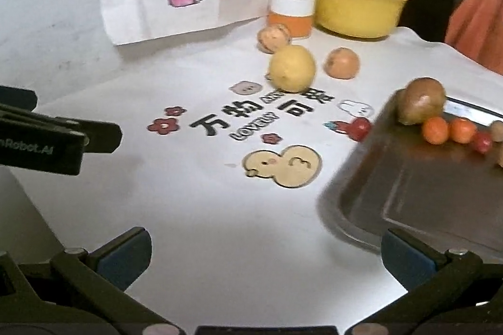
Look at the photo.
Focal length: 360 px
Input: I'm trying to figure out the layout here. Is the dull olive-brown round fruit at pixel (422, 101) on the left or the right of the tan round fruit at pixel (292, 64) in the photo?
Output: right
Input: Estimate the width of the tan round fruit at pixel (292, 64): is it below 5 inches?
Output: yes
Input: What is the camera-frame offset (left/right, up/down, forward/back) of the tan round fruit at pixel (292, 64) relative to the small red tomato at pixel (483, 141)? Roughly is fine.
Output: left: 8 inches, up: 3 inches and forward: 3 inches
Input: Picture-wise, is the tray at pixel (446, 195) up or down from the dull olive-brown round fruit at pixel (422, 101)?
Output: down
